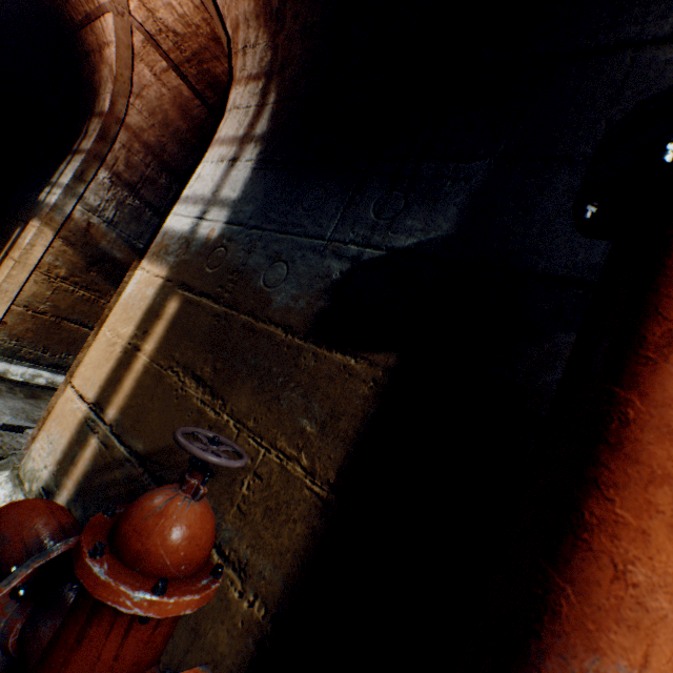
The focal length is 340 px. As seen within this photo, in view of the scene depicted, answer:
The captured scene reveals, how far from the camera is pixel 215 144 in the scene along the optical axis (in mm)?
1819

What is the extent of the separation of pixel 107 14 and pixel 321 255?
313cm

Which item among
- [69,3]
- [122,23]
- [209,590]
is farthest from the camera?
[69,3]

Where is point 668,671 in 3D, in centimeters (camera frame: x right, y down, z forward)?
(39, 39, 40)

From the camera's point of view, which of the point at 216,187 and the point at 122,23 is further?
the point at 122,23

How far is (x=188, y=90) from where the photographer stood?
298 cm

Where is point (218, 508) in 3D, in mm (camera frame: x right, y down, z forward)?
(-340, 495, 968)

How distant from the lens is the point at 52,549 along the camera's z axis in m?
0.93

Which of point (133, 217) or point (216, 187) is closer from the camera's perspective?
point (216, 187)

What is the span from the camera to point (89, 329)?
327 cm

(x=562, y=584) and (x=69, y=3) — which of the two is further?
(x=69, y=3)

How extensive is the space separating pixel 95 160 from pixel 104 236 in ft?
2.10

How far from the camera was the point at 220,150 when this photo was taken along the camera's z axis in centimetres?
176

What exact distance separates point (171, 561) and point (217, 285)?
930mm

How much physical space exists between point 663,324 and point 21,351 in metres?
4.03

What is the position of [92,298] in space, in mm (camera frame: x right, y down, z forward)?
(-2333, -366, 3211)

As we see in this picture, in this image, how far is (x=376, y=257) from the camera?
40.2 inches

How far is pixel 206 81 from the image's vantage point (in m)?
2.90

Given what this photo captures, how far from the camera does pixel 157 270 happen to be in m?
1.63

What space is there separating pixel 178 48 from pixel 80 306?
2.36m

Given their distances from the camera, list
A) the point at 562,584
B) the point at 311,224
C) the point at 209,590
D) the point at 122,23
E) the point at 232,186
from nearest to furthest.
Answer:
the point at 562,584, the point at 209,590, the point at 311,224, the point at 232,186, the point at 122,23

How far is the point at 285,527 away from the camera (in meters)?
0.85

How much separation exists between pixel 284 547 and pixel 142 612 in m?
0.31
